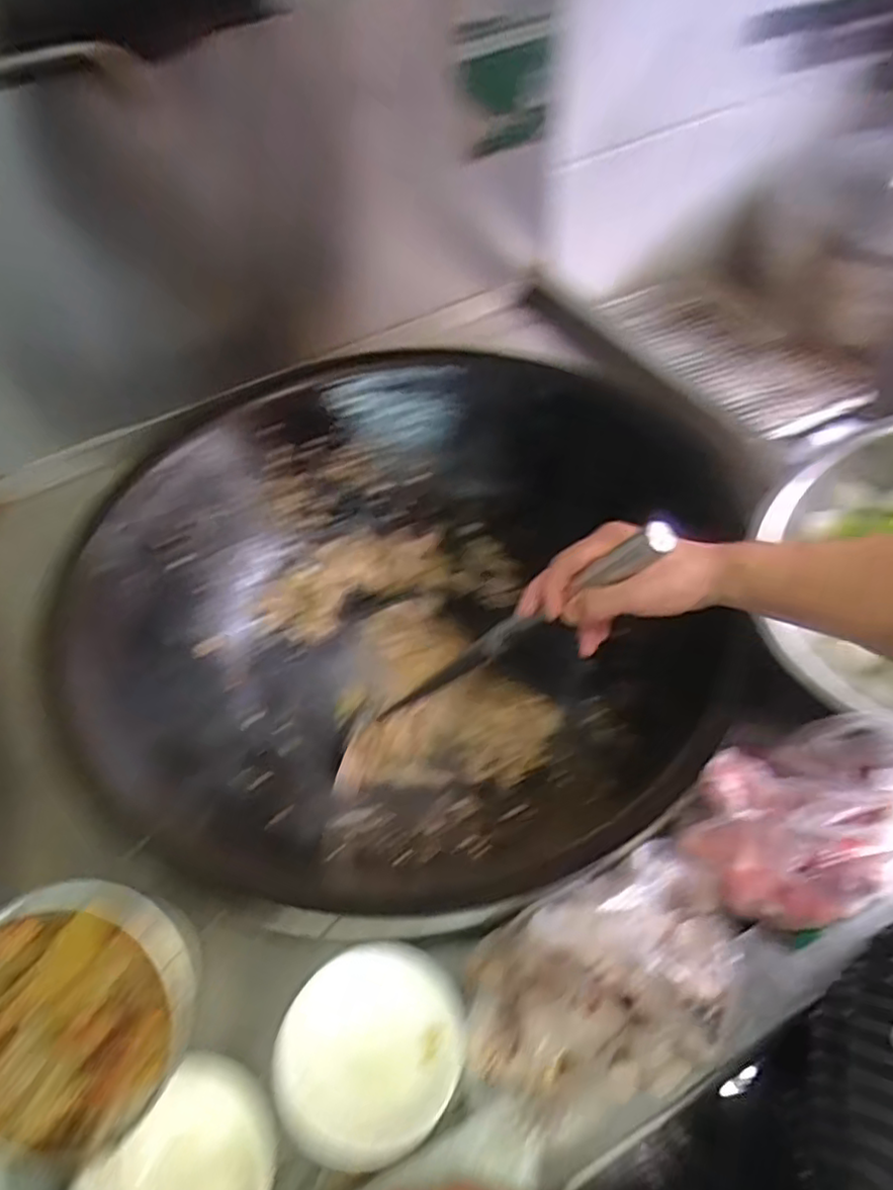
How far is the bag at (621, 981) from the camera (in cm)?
52.4
